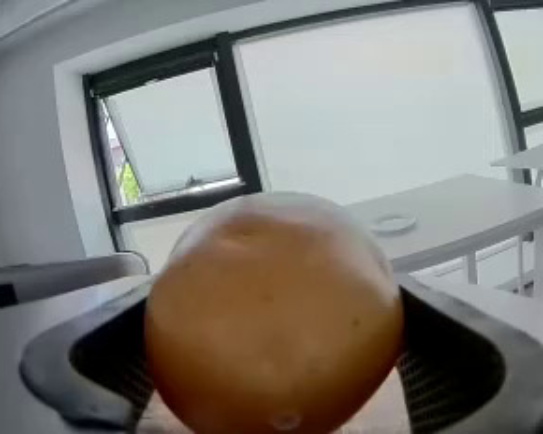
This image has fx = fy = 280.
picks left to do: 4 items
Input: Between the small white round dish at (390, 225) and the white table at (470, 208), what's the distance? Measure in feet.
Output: 0.8ft
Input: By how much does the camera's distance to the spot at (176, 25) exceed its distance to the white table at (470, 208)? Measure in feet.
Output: 1.0ft
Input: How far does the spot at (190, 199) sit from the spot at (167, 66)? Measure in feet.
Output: 2.5ft
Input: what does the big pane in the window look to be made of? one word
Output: Glass
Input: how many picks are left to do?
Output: 4 items left
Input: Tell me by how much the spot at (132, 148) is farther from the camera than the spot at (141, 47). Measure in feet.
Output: 1.4ft
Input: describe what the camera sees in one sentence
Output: A gripper holds a round orange-brown object close to the camera, with white tables and dark-framed windows behind it.
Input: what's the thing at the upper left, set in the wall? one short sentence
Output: It's a dark-framed window that's tilted open.
